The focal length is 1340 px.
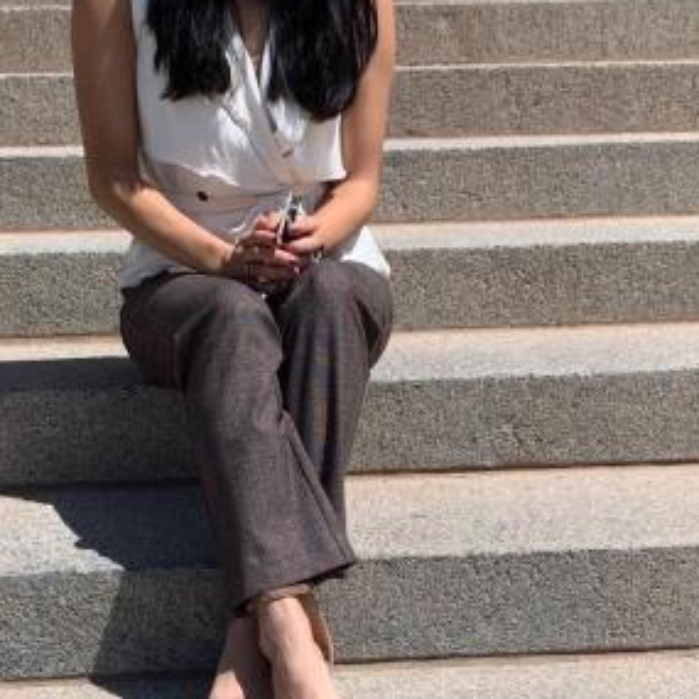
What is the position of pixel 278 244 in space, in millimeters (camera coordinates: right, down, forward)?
(-120, -178, 2236)

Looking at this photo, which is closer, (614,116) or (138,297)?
(138,297)

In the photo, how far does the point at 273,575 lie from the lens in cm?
210

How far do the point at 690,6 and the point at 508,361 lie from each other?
1561mm

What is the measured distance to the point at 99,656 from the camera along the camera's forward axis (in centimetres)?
234

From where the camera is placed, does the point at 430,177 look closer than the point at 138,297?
No

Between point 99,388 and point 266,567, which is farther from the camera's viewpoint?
point 99,388

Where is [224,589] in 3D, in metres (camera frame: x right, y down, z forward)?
(-0.20, 0.39, 2.18)

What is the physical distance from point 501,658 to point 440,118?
156cm

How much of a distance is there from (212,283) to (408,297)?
0.81m

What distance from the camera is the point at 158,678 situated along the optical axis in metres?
2.37

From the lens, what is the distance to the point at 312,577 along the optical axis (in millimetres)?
2118

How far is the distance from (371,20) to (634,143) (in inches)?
43.9

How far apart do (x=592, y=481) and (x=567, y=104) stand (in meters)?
1.24

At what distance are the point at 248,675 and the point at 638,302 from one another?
4.30 feet

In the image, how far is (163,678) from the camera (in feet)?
7.77

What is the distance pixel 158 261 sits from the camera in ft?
7.77

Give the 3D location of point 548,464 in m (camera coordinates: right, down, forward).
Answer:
(0.40, 0.23, 2.71)

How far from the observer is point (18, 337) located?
9.60 ft

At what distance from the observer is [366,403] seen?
2622 millimetres

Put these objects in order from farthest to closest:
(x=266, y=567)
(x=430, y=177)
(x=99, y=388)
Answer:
1. (x=430, y=177)
2. (x=99, y=388)
3. (x=266, y=567)

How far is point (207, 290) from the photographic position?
222cm

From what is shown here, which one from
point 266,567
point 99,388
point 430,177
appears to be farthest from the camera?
point 430,177
